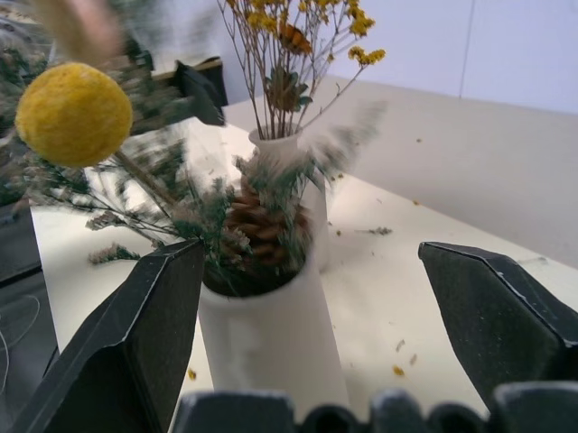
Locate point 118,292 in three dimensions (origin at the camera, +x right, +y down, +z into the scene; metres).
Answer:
(-0.031, 0.014, 0.067)

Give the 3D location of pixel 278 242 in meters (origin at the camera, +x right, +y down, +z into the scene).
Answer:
(-0.003, 0.011, 0.160)

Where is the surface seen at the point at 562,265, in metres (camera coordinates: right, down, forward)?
(0.248, 0.044, 0.318)

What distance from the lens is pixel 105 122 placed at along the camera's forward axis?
117mm

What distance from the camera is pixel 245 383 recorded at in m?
0.16

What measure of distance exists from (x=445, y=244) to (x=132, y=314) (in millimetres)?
77

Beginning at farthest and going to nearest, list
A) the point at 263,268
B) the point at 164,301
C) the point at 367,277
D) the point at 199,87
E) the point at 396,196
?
the point at 396,196 → the point at 367,277 → the point at 199,87 → the point at 263,268 → the point at 164,301

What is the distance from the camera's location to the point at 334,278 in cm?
33.9

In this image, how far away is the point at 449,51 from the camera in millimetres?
708

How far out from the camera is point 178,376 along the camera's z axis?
0.254 feet

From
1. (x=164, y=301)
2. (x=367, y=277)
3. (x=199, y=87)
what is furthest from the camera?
(x=367, y=277)

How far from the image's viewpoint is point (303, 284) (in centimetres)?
15.4

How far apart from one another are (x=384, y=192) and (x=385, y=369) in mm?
255

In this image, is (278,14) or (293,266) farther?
(278,14)

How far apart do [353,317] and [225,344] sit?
16.6cm

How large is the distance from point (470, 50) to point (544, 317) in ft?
2.52

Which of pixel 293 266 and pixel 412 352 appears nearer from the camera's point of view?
pixel 293 266

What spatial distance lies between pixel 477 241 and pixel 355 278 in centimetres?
13.6

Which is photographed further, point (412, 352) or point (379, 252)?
point (379, 252)

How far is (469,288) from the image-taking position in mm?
80

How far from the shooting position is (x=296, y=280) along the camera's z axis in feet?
0.50

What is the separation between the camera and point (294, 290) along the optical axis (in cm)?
15.1
